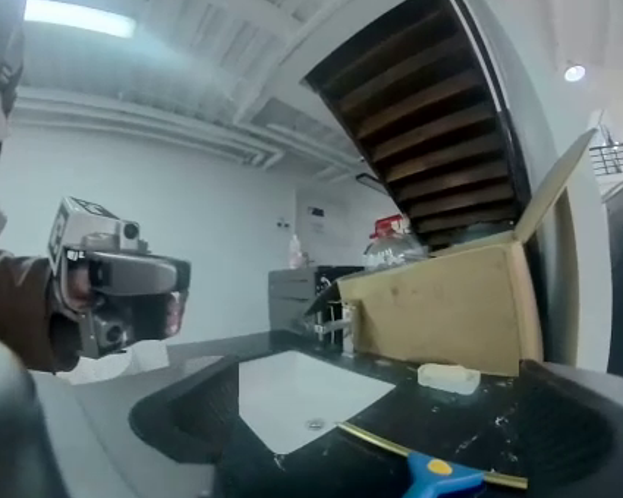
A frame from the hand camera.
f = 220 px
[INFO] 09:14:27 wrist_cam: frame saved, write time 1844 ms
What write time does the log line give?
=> 1844 ms
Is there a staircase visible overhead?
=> Yes, the underside of a staircase is visible overhead.
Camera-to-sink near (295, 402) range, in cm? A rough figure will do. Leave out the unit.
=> 41
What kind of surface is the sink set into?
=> A black, shiny countertop
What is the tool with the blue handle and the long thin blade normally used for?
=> It looks like a squeegee, which is normally used to wipe water off smooth surfaces.
